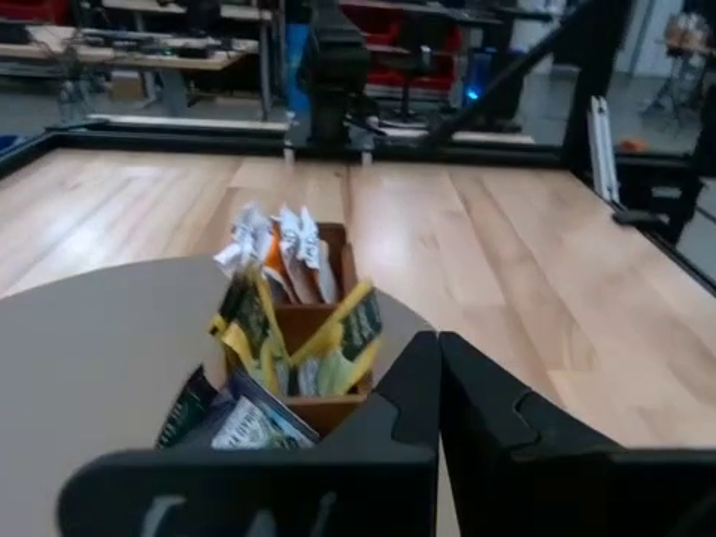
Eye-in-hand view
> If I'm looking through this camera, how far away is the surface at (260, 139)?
706 mm
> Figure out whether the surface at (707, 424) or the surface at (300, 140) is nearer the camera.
the surface at (707, 424)
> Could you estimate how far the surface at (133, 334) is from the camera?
338 mm
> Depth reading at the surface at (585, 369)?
322 mm
